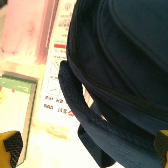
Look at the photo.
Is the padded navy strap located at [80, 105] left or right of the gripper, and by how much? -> Left: 0.3 inches.
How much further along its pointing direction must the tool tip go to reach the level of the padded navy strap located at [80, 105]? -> 1.8 inches.
